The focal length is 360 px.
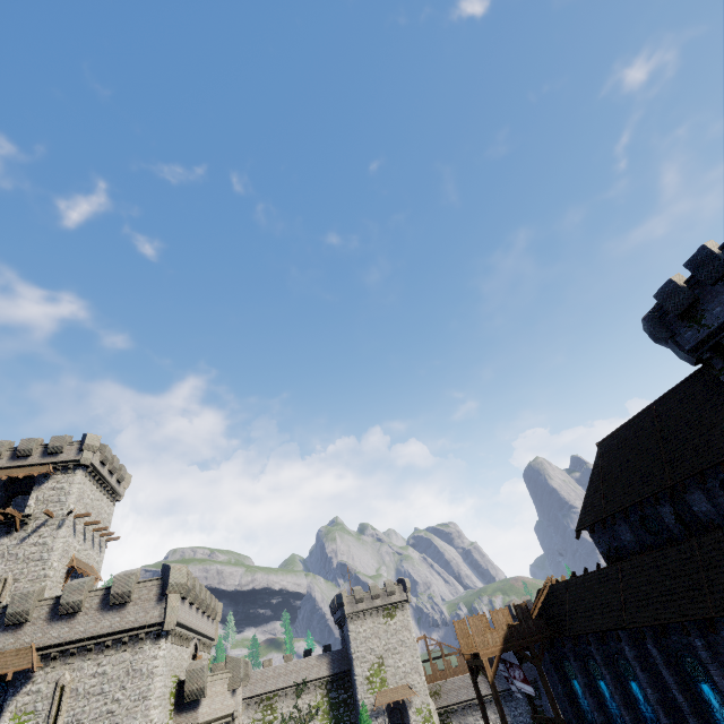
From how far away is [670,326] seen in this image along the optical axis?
2119 centimetres

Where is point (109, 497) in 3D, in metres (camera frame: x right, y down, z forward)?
(-28.85, 15.43, 41.31)

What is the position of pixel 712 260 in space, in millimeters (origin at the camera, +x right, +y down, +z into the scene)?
(17999, -5205, 18609)

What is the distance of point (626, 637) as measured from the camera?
2216 centimetres

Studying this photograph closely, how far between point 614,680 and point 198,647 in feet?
110

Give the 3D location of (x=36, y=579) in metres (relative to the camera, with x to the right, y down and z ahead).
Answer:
(-26.97, 18.06, 30.02)

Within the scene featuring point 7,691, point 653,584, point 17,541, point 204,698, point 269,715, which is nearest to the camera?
point 653,584

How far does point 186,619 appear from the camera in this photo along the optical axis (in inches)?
1133

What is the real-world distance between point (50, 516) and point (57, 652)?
44.1 ft

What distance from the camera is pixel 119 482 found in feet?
142

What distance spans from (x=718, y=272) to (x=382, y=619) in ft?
191

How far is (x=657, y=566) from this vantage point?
21.3 m

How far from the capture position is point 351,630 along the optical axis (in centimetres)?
5291

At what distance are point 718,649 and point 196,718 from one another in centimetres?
3217

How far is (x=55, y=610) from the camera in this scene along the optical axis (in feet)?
80.6

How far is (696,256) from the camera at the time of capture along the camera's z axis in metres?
19.3

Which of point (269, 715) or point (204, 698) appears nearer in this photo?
point (204, 698)

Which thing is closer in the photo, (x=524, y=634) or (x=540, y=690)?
(x=524, y=634)

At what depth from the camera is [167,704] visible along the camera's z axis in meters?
24.5

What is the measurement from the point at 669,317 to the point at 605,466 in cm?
1299

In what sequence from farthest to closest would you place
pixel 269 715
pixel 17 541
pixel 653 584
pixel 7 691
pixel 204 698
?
pixel 269 715 → pixel 17 541 → pixel 204 698 → pixel 7 691 → pixel 653 584

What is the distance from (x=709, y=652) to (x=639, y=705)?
24.7 ft

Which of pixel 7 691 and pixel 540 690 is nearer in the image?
pixel 7 691
